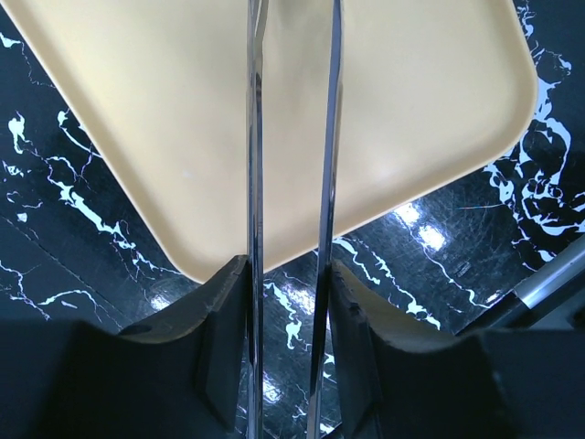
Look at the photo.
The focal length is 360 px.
What side-to-side motion aligns the claw with the yellow tray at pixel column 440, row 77, in centimetres?
7.9 to the right
What's the remaining forward stroke to the yellow tray, in centimetres? Just the number.
9.8
